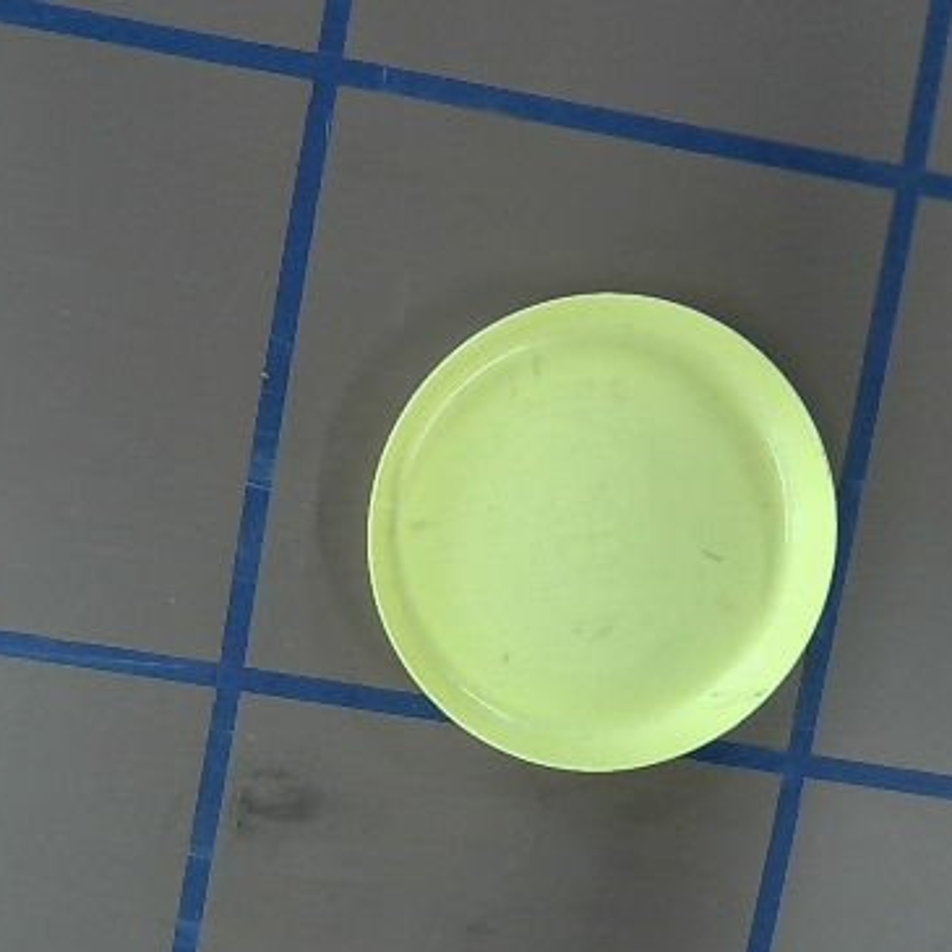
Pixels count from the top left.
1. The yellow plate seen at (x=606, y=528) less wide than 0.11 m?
No
